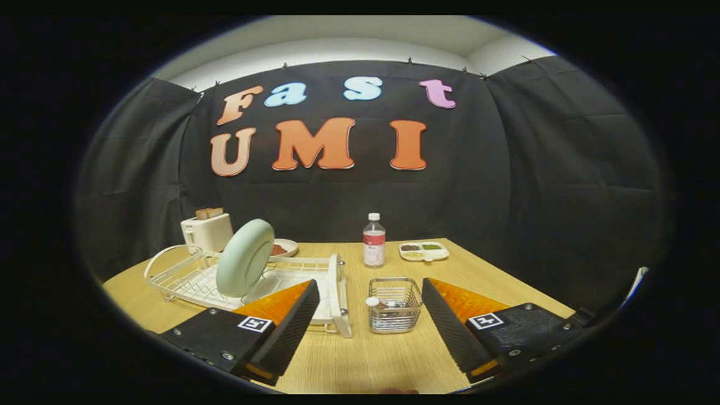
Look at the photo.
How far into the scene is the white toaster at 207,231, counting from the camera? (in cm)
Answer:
Approximately 52.8 centimeters.
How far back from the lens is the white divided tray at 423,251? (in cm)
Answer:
Approximately 61.8 centimeters.
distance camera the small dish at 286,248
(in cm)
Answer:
Approximately 67.1 centimeters.
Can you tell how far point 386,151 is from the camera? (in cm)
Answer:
Approximately 79.2 centimeters.
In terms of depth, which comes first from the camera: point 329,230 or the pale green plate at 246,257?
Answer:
The pale green plate at 246,257.
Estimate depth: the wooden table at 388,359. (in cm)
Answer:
Approximately 19.4 centimeters.
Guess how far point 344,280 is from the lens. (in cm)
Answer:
Approximately 45.8 centimeters.
